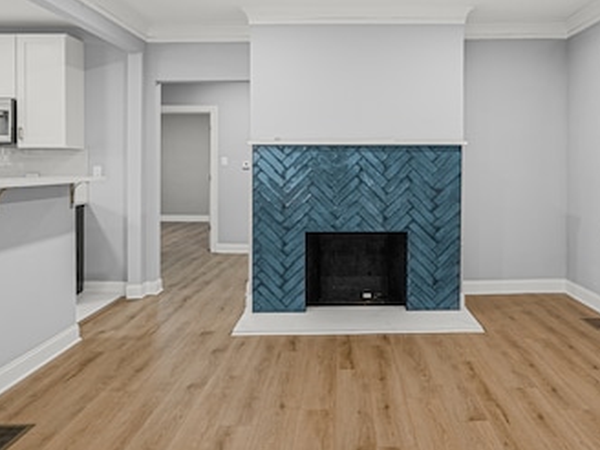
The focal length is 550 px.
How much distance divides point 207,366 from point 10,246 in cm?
137

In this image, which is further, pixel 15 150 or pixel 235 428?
pixel 15 150

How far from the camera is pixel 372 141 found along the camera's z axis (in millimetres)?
4663

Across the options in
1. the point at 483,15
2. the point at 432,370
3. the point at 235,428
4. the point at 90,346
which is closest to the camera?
the point at 235,428

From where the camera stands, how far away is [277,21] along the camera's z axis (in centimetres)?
479

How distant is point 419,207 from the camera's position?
469 centimetres

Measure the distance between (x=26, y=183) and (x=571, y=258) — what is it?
15.2 feet

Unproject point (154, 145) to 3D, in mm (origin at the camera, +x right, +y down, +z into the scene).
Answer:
(-1416, -793, 5601)

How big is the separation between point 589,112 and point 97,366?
4466 millimetres

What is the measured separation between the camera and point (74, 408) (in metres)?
3.04

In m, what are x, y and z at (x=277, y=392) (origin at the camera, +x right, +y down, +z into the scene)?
(-0.12, 0.95, 3.20)

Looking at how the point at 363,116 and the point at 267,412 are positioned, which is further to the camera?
the point at 363,116

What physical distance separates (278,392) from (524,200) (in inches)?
132

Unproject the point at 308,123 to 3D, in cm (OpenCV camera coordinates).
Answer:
(9, -89, 482)

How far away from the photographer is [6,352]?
336cm

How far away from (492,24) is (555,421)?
3.82 meters

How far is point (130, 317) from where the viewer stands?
4896 mm

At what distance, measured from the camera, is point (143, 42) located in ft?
18.1

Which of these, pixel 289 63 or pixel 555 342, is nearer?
pixel 555 342

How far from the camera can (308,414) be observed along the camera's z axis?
2891 mm

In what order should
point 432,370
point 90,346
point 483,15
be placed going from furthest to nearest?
1. point 483,15
2. point 90,346
3. point 432,370

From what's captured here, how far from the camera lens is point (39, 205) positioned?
11.8ft

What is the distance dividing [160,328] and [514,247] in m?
3.39
